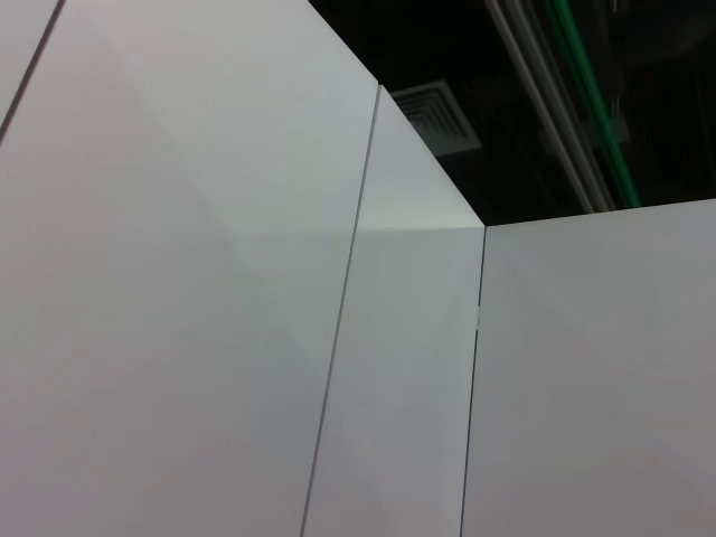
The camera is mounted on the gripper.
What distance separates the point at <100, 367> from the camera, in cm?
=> 50.9 cm.
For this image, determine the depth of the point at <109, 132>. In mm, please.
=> 539 mm.
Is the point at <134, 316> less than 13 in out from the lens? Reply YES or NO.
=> NO.
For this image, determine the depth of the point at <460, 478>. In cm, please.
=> 97.5 cm.
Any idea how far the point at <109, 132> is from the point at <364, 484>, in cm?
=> 47.3 cm.
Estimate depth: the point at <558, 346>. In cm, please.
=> 101.2 cm.
